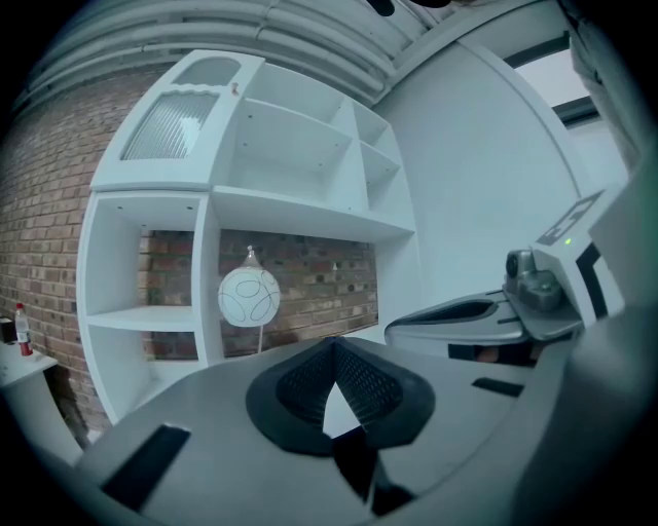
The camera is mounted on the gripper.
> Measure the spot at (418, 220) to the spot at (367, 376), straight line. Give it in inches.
about 36.1 inches
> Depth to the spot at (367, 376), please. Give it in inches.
about 2.5 inches
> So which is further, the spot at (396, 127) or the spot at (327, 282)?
the spot at (396, 127)
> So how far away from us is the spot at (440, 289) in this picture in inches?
about 21.2 inches
